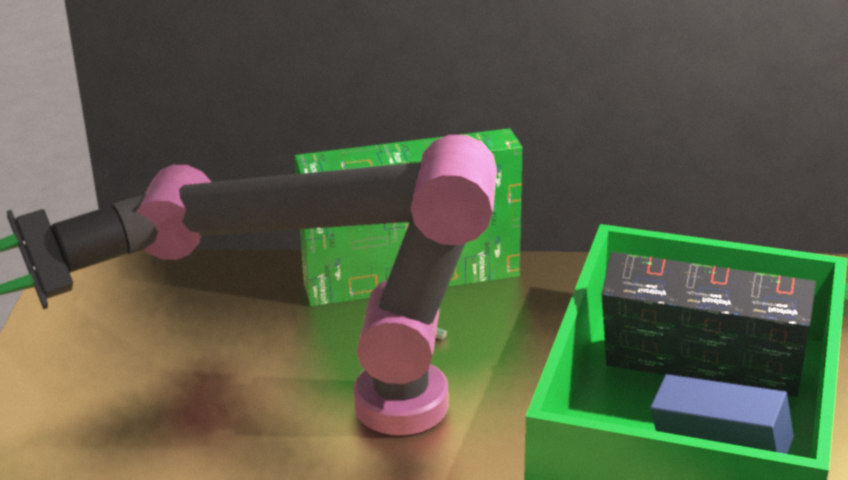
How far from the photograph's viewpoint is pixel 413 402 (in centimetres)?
154.7

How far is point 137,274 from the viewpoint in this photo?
1.856 metres

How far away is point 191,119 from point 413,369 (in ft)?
2.577

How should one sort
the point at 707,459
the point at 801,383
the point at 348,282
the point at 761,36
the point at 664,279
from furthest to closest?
the point at 761,36 → the point at 348,282 → the point at 801,383 → the point at 664,279 → the point at 707,459

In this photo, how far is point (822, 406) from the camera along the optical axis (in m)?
1.393

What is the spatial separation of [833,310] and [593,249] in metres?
0.293

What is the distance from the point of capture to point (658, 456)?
53.65 inches

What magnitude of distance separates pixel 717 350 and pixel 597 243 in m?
0.210

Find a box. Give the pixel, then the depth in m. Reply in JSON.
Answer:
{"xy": [706, 322], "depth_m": 1.510}

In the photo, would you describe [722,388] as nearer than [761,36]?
Yes

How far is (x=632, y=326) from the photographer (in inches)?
61.41

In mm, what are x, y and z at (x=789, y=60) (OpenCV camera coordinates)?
(547, -269, 2033)

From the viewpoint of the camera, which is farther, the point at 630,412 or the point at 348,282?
the point at 348,282

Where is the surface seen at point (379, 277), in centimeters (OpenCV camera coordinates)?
(-5.8, 4.9, 178.2)

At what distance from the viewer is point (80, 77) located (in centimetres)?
209.8

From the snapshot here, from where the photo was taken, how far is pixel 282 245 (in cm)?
224.0

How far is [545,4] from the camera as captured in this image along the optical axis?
200.3 cm

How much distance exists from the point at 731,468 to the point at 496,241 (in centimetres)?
54.7
